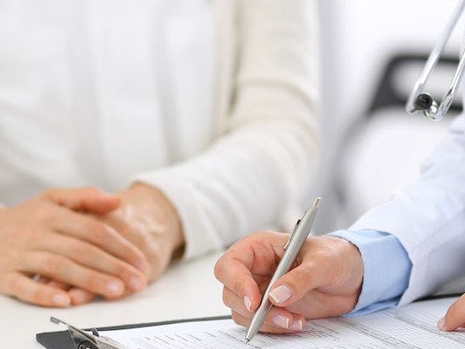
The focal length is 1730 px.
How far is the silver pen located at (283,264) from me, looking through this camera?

~1127 millimetres

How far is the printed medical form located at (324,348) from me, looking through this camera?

~1093 millimetres

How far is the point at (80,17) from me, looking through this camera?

~1727 millimetres

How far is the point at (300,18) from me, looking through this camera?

~1786 millimetres

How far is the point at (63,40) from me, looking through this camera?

~1710 millimetres

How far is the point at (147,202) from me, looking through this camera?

~1487 millimetres

